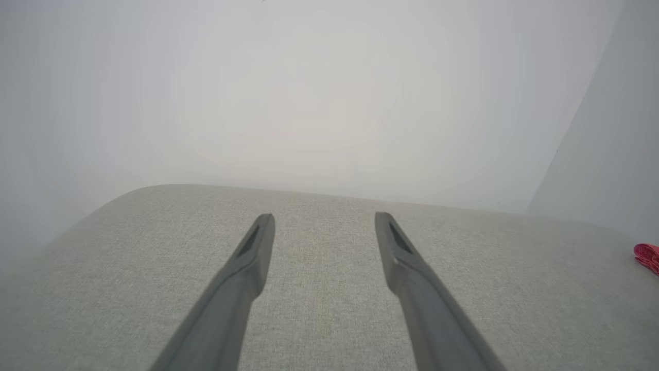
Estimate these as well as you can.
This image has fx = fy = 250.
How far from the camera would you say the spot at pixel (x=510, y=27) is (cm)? approx. 53.1cm
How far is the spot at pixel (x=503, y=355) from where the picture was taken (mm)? approx. 228mm
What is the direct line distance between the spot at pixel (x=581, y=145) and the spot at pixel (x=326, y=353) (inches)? approx. 33.5in
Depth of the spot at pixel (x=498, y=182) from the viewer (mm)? approx. 696mm
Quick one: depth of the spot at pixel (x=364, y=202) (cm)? approx. 48.3cm
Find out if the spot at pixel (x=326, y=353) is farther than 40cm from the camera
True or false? false
